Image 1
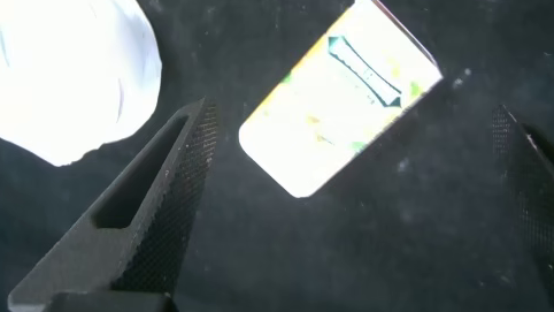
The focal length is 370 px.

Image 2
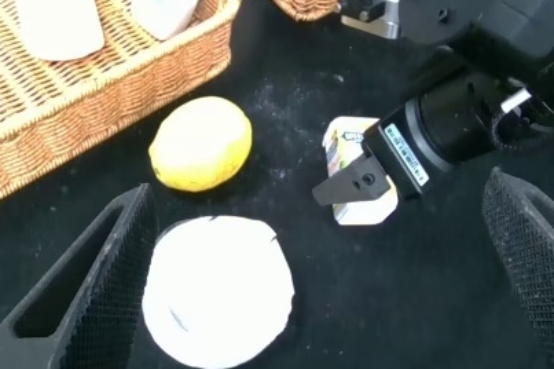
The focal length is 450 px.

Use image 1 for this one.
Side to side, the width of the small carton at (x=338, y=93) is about 4 centimetres.
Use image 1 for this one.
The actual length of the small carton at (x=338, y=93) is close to 8 centimetres.
